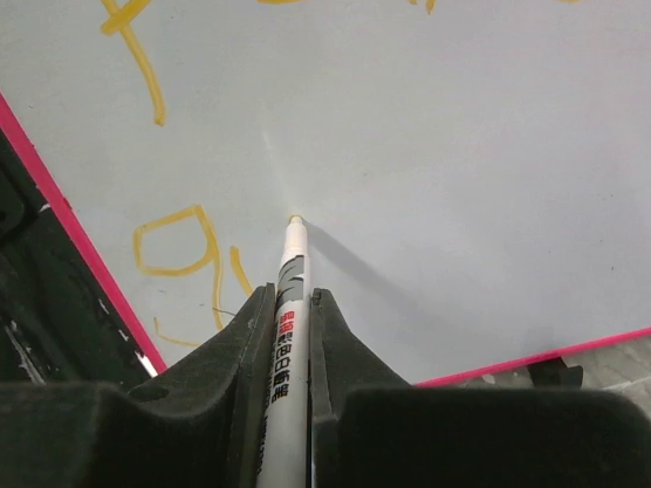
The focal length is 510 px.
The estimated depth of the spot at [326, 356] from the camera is 3.7 in.
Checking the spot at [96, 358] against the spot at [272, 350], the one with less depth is the spot at [272, 350].
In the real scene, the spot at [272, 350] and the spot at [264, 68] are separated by 3.3 in, point to point.
